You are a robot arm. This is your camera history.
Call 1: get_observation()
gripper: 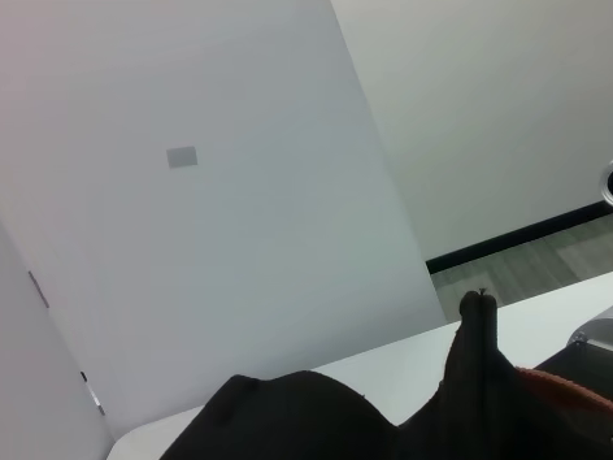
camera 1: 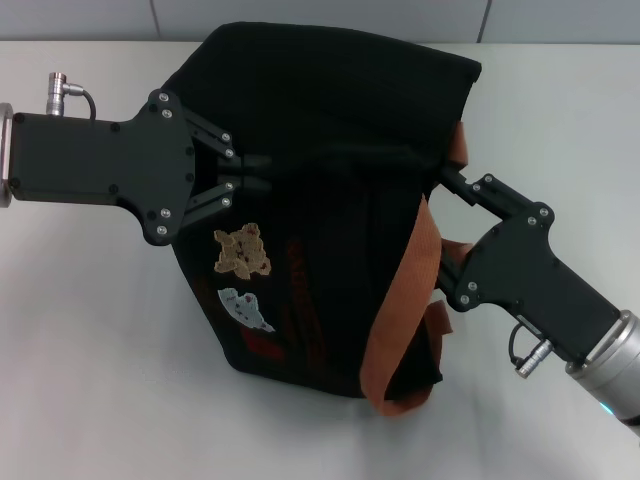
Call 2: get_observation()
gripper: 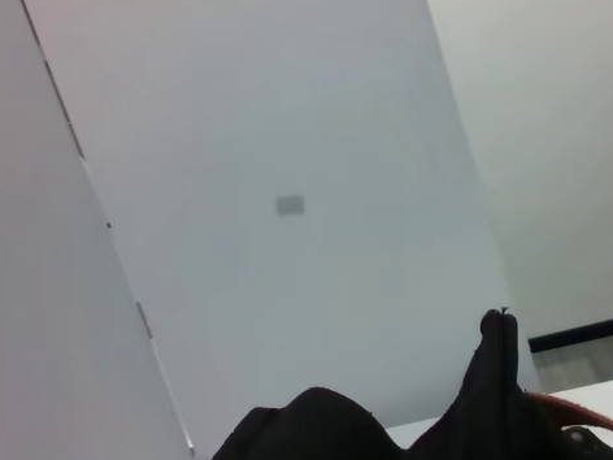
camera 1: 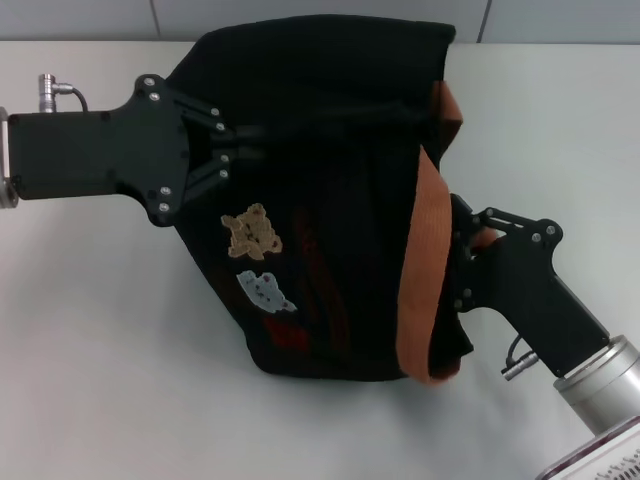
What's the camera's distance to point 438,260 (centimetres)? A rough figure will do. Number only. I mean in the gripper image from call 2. 85
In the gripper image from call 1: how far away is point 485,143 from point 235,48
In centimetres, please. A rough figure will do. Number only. 198
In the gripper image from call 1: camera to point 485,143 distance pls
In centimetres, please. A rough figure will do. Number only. 266
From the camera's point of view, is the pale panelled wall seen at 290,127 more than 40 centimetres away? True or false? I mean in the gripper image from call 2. true
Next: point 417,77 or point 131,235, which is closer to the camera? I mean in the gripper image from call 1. point 131,235
